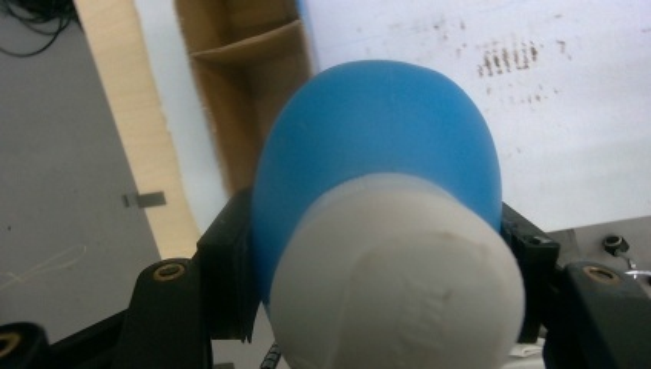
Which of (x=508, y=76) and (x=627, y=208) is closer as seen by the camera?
(x=508, y=76)

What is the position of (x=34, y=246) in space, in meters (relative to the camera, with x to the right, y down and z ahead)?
(-1.127, 0.239, 1.279)

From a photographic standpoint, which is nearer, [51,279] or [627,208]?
[627,208]

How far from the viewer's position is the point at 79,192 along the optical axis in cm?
121.4

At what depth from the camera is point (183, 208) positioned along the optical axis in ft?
1.647

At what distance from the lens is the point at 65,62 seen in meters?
1.125

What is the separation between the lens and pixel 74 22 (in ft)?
3.596

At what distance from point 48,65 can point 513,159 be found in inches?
56.46

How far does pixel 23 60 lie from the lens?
113.6 cm

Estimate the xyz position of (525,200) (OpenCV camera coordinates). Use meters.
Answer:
(0.273, 0.021, 0.452)

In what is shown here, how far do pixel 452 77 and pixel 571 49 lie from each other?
146 millimetres

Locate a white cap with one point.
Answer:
(399, 283)

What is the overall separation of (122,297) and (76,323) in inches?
9.90

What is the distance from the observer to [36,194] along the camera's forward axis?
4.036 ft

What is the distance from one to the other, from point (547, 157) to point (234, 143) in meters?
0.398

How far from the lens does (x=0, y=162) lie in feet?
3.981

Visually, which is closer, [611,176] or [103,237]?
[611,176]

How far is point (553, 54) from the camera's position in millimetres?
409
